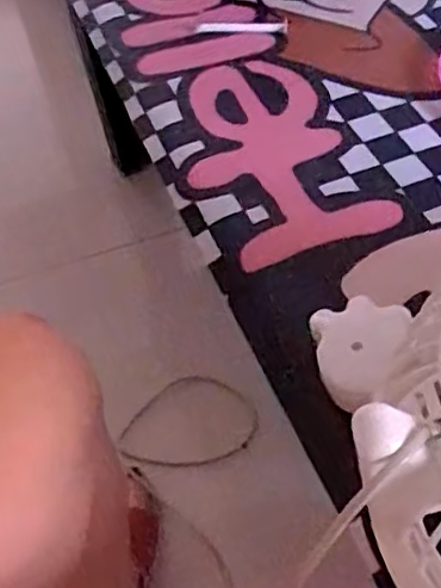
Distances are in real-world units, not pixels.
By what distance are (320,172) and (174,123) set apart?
12.8cm

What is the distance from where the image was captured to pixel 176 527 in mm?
810

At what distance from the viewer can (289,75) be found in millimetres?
577

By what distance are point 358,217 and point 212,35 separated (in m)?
0.242

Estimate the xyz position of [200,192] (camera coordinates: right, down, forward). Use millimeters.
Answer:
(-12, -72, 509)

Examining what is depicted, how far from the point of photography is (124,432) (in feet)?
2.897

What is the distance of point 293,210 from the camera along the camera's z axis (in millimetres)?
487

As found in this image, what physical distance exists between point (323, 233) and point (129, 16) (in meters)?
0.308

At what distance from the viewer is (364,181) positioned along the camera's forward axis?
500 millimetres

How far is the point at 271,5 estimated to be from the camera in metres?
0.640

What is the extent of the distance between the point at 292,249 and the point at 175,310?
0.402 metres

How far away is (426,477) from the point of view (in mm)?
266

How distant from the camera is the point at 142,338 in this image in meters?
0.869

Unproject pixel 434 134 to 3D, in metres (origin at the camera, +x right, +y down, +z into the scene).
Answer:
(0.163, -0.122, 0.523)

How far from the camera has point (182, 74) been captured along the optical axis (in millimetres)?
584

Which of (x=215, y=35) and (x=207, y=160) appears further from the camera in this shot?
(x=215, y=35)

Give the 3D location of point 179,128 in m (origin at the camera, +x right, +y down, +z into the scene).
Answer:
(-0.030, -0.128, 0.555)

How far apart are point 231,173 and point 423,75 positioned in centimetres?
18.1

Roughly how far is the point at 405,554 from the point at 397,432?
62 millimetres
